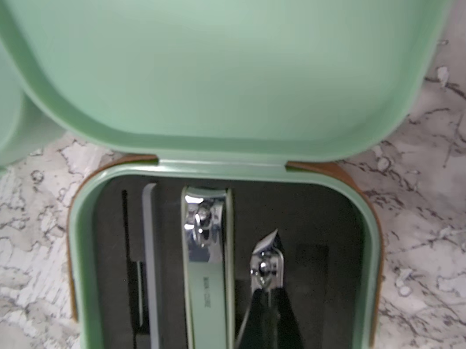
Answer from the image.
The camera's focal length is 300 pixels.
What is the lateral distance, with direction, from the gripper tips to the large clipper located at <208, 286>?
left: 24 mm
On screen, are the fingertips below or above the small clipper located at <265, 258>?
below
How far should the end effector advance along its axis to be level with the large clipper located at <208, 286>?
approximately 13 mm
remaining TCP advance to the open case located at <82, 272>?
approximately 14 mm
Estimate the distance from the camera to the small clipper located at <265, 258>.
approximately 107 mm
